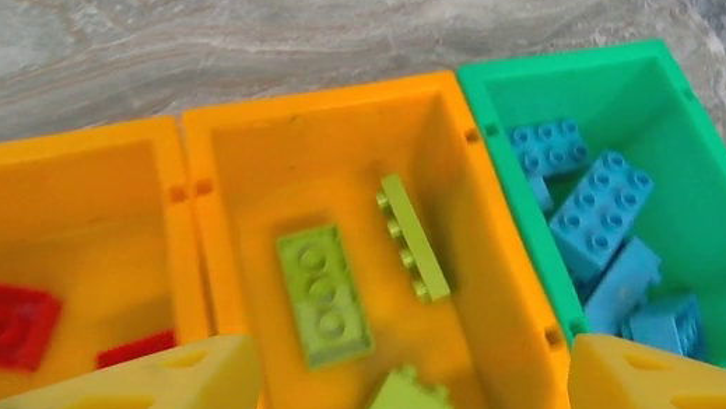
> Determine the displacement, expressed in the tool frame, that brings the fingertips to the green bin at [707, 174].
right: 14.4 cm, down: 4.9 cm and forward: 16.9 cm
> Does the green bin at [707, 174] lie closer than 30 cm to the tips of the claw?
yes
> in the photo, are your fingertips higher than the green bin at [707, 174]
no
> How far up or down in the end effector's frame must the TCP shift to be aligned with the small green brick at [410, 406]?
down: 11.8 cm
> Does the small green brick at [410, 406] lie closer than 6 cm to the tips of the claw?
no
